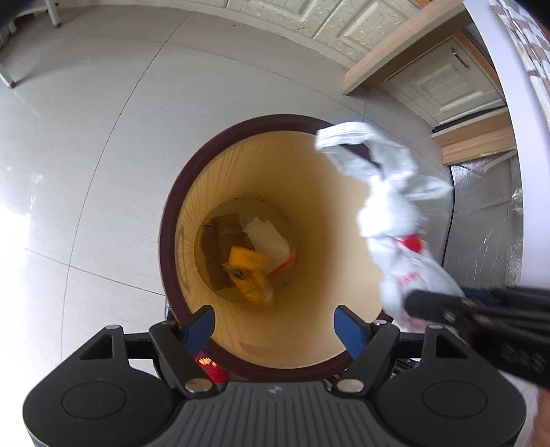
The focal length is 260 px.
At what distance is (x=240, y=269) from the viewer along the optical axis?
1.326 ft

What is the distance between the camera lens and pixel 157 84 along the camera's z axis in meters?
0.608

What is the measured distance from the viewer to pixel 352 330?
115mm

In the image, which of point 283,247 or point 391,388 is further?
point 283,247

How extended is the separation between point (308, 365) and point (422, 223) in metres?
0.160

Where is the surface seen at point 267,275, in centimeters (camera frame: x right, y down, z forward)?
(-1.2, 4.2, 43.9)

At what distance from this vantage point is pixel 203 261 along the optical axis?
16.07 inches

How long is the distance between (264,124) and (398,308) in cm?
18.2

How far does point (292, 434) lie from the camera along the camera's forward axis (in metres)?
0.043

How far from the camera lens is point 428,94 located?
0.771 metres

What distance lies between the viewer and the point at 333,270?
364 mm

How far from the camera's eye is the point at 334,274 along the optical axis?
0.357 m

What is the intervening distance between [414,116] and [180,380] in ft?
4.205

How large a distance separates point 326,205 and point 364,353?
293mm

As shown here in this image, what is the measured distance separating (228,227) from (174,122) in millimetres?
439

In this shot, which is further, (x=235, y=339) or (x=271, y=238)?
(x=271, y=238)

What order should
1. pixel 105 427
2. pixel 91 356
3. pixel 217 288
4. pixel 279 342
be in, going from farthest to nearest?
pixel 217 288
pixel 279 342
pixel 91 356
pixel 105 427

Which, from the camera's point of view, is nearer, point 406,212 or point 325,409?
point 325,409

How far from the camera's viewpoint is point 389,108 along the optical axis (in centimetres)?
88.3

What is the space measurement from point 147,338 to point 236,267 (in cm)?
31.5

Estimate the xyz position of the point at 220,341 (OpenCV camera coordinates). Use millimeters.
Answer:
(-47, 79, 211)

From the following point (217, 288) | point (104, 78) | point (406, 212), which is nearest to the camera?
point (406, 212)

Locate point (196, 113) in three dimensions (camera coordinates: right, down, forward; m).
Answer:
(-0.228, -0.403, 0.653)
